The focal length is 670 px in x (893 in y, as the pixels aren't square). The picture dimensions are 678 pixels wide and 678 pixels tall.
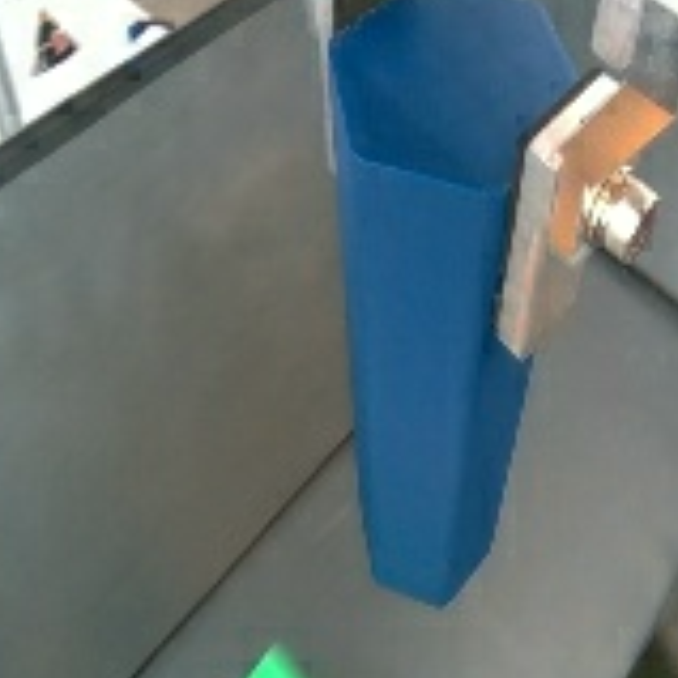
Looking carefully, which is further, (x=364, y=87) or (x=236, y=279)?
(x=236, y=279)

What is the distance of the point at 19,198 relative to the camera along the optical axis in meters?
0.368

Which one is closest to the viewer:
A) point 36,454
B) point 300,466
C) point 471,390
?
point 471,390

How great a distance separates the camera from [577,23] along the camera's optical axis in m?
0.545

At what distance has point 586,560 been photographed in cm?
41.0

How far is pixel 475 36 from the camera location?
0.453 feet

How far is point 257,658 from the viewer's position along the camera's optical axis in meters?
0.398

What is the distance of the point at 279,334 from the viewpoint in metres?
0.436

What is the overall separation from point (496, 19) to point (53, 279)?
300mm

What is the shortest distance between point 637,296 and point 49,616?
0.440 metres

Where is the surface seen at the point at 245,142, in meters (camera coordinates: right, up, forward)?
(-0.058, 0.092, 0.427)

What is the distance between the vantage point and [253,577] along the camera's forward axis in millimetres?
423

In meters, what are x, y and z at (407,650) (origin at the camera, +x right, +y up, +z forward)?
(0.041, -0.139, 0.393)

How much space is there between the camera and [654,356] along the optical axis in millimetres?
483

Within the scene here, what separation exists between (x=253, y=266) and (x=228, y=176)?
0.044 metres

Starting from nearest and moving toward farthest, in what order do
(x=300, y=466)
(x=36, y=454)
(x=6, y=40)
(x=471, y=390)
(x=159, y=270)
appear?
1. (x=471, y=390)
2. (x=36, y=454)
3. (x=159, y=270)
4. (x=300, y=466)
5. (x=6, y=40)

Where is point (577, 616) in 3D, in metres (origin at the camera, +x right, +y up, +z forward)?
(0.146, -0.127, 0.393)

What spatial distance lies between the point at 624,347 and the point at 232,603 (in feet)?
1.029

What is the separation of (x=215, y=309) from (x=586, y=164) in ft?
1.097

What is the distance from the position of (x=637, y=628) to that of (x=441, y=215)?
0.344 meters

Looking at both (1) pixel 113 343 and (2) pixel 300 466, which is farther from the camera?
(2) pixel 300 466

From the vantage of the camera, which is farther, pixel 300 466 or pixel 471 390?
pixel 300 466

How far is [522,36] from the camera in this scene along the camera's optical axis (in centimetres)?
13.9
